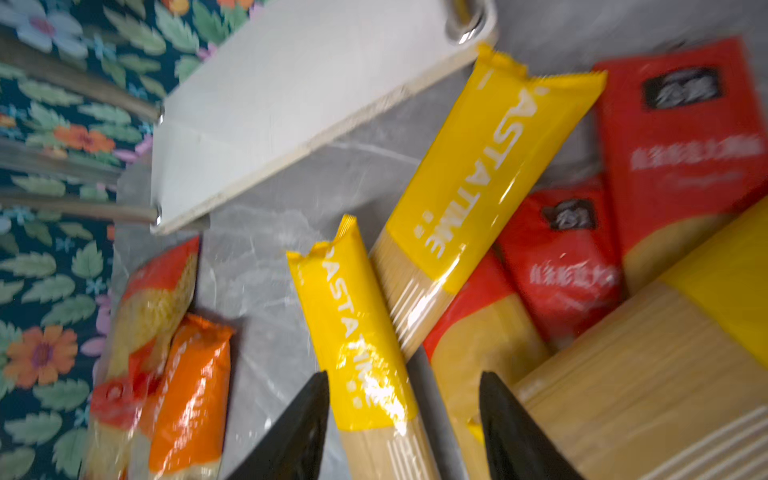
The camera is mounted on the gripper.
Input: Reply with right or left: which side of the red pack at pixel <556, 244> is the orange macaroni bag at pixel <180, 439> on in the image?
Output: left
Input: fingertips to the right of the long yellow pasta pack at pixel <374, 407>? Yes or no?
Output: yes
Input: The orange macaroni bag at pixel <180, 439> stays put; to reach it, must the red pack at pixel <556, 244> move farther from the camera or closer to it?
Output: farther
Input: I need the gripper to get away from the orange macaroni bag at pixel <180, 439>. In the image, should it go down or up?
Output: up
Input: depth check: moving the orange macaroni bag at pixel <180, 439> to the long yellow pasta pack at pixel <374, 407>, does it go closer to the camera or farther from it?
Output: closer
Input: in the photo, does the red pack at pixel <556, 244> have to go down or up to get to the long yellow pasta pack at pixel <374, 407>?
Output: down
